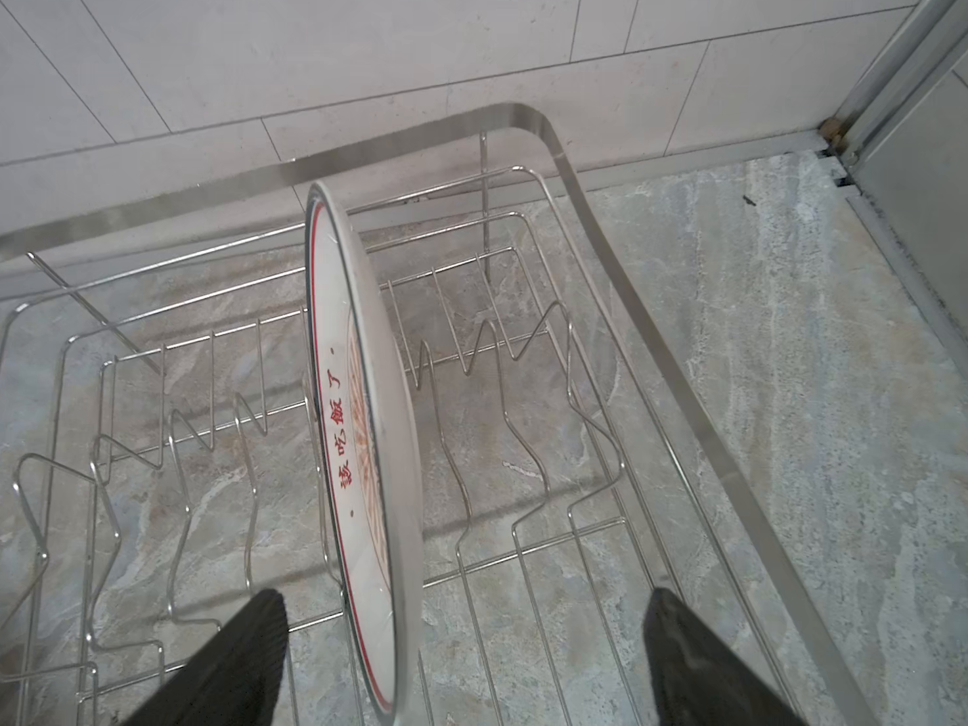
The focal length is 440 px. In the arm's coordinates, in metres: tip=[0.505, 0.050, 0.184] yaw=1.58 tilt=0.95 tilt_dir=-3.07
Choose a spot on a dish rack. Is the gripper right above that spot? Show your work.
Dish rack: at (158, 491)
Where the gripper would land: (473, 611)
Offset right in the picture ≈ -0.192 m
Offset up in the picture ≈ 0.062 m
Picture right, in the arm's axes = (cos(yaw), sin(yaw)) = (cos(1.58), sin(1.58)) = (-0.009, 1.000)
Picture up, in the arm's axes = (-sin(yaw), cos(yaw)) = (-1.000, -0.009)
Move = offset right × picture right + offset up × picture up = -0.192 × (-0.009, 1.000) + 0.062 × (-1.000, -0.009) = (-0.060, -0.193) m
Goal = tip + move = (0.505, 0.050) + (-0.060, -0.193) = (0.445, -0.143) m
Length of the move = √((-0.060)² + (-0.193)²) = 0.202 m
Lined up (within 0.02 m)? 0.202 ≥ 0.02, so no
